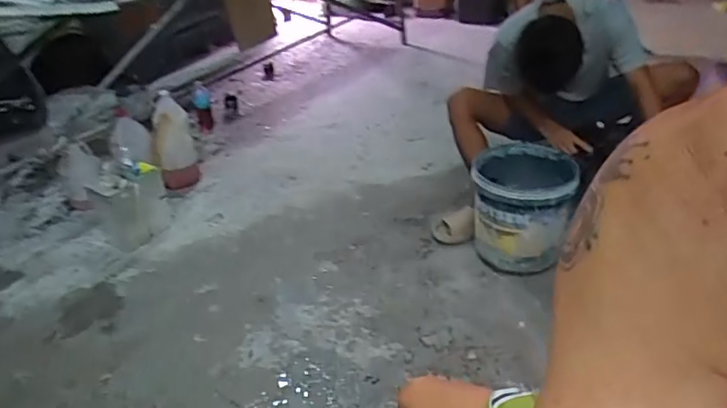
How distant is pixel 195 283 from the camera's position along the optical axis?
167.8 cm

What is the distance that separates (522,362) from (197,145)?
1853 mm

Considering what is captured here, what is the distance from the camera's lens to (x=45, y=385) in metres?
1.364

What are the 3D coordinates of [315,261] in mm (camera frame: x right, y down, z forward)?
(-162, 192, 1732)

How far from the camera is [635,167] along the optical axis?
208 millimetres

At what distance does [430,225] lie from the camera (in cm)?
188.1

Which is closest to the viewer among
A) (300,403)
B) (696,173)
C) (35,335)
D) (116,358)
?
(696,173)

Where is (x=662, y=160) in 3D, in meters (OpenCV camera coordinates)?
(0.115, -0.017, 0.200)

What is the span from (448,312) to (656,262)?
4.451 ft

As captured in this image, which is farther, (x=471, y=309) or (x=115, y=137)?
(x=115, y=137)

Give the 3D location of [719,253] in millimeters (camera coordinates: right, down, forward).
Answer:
(124, 17, 181)

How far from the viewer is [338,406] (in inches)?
49.83

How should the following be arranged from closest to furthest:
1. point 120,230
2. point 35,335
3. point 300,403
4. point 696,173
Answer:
point 696,173, point 300,403, point 35,335, point 120,230

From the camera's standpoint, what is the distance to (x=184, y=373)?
138.0 centimetres

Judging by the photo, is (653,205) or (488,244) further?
(488,244)

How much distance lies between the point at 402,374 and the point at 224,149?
1.627m

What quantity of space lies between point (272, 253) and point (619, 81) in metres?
1.375

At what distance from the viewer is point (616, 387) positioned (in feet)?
0.660

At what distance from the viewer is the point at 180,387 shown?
134.3 cm

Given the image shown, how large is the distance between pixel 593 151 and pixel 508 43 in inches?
18.20

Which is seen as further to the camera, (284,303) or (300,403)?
(284,303)

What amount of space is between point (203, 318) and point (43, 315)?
0.547 m

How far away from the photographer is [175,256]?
1.867m
